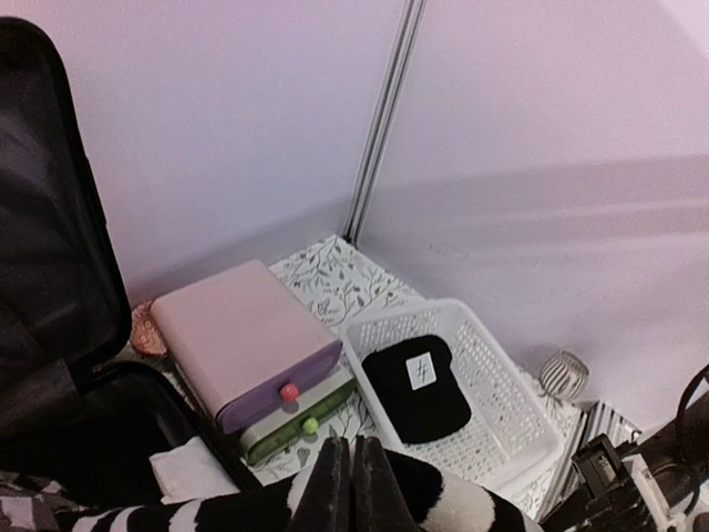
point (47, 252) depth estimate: 0.360m
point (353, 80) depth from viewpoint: 0.667m
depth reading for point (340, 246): 0.905m
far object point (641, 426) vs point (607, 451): Point (641, 426)
